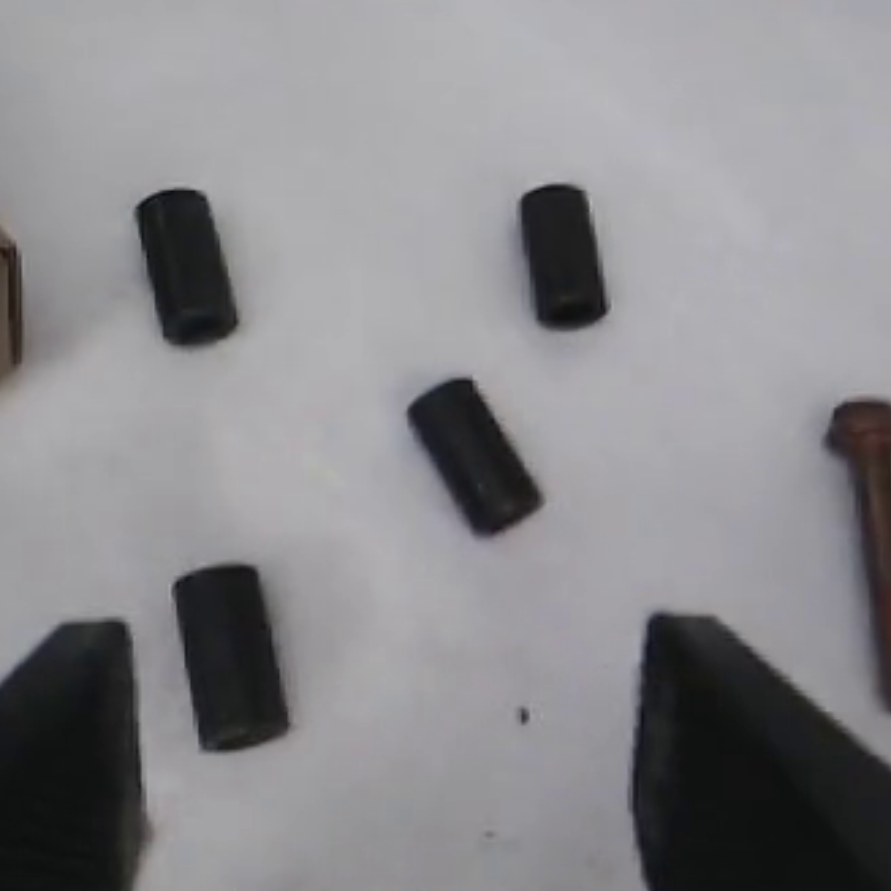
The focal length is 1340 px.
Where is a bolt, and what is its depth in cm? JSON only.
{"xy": [867, 433], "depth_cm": 30.8}
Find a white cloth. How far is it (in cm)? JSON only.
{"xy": [867, 33], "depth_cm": 39.2}
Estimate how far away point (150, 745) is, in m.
0.263
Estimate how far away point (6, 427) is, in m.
0.286
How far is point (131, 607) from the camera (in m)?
0.275
